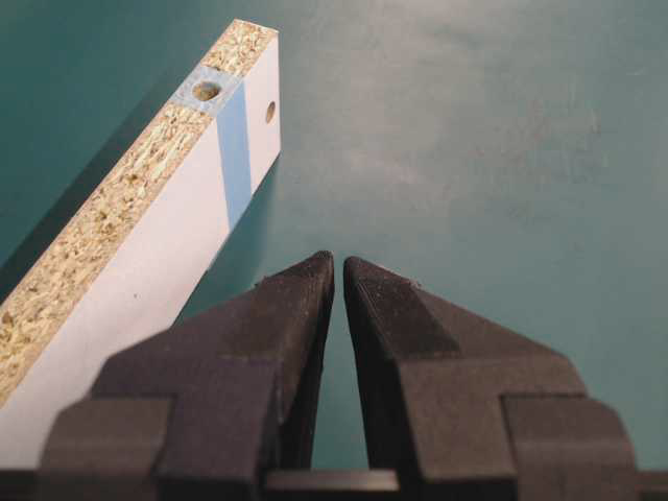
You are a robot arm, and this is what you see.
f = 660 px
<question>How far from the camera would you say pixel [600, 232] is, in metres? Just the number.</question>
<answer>0.222</answer>
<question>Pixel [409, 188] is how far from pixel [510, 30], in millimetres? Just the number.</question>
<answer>98</answer>
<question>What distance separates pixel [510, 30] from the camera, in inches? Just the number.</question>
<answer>11.0</answer>
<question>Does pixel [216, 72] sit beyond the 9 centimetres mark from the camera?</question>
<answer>Yes</answer>
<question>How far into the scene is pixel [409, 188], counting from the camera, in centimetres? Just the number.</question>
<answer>23.2</answer>
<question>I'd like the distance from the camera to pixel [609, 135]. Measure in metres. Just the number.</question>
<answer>0.245</answer>
